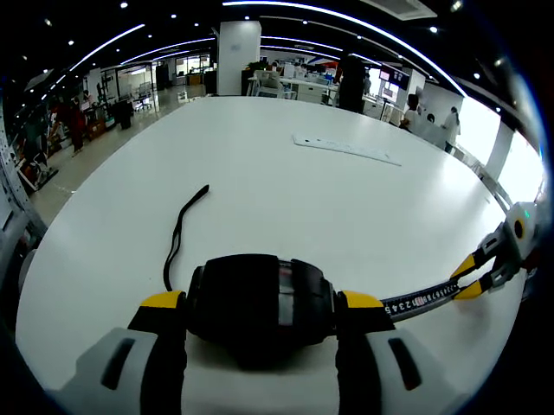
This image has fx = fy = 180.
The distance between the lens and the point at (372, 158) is thirty-seven centimetres.
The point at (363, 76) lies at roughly one hundred seventy-nine centimetres from the camera.
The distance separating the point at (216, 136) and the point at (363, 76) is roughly two hundred sixty-five centimetres.
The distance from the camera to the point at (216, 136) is thirty-seven centimetres.
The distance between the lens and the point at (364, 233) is twenty centimetres.
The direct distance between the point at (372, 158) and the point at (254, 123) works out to thirty-two centimetres.
